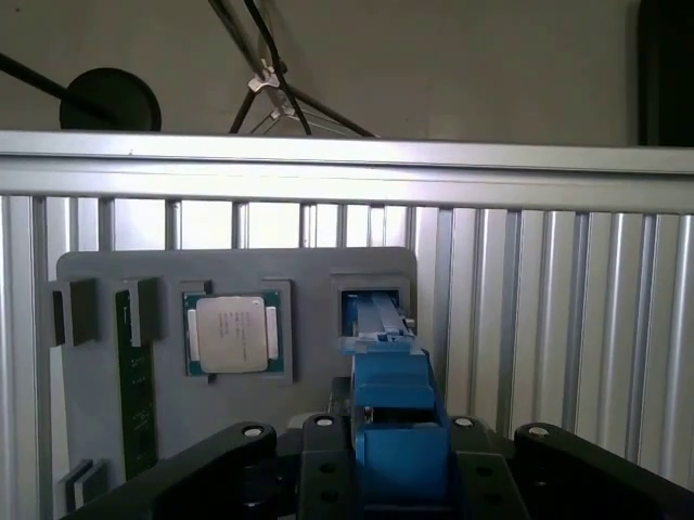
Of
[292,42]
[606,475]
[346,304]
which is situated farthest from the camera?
[292,42]

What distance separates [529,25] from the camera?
3.423 feet

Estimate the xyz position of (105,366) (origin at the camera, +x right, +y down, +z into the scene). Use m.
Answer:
(-0.138, 0.058, 0.245)

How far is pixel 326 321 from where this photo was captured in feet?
0.800

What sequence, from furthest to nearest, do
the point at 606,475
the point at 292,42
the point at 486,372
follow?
the point at 292,42 → the point at 486,372 → the point at 606,475

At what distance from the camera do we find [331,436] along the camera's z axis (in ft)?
0.326

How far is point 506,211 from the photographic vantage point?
0.826 feet

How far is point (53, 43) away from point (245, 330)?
120.9 cm

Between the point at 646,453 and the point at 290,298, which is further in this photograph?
the point at 646,453

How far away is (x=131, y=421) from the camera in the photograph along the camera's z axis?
0.739 ft

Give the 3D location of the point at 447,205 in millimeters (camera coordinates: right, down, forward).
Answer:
(58, -35, 249)

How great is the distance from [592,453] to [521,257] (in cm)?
17.2

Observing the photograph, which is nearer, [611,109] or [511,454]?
[511,454]

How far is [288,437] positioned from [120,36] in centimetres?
124.3

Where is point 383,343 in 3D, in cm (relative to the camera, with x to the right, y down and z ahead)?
(1.1, 2.4, 13.1)

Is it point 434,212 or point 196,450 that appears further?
point 434,212

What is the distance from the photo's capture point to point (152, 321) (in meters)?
0.233

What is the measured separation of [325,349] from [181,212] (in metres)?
0.115

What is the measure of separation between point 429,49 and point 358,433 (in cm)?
112.3

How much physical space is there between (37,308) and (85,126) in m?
0.963

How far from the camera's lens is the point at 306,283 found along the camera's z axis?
0.243 meters

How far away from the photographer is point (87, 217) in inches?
9.76

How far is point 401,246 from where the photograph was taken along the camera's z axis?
249mm
